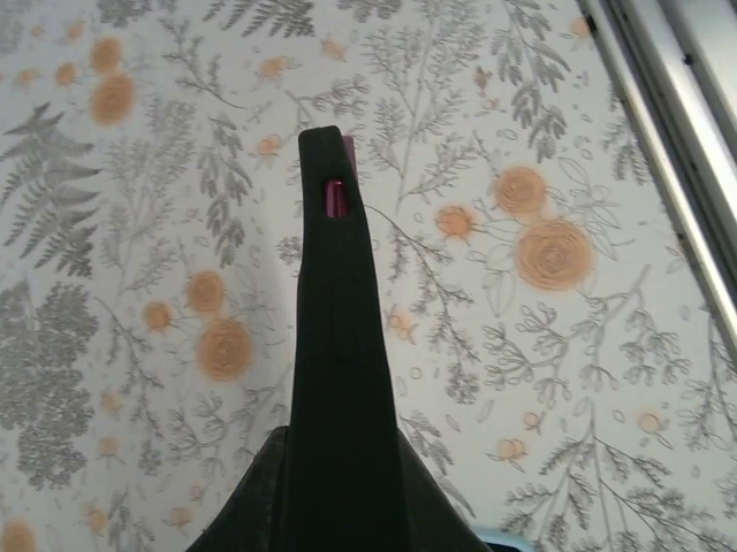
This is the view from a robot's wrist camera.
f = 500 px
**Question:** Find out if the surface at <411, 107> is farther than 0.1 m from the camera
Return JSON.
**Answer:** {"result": true}

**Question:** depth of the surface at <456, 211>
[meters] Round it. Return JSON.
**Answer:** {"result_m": 0.30}

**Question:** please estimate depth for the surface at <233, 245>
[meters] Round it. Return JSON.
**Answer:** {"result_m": 0.32}

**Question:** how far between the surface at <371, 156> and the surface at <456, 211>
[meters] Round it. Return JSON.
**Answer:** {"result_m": 0.06}

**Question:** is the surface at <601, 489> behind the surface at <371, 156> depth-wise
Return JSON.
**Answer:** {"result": false}

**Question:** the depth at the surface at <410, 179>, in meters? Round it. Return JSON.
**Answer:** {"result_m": 0.30}

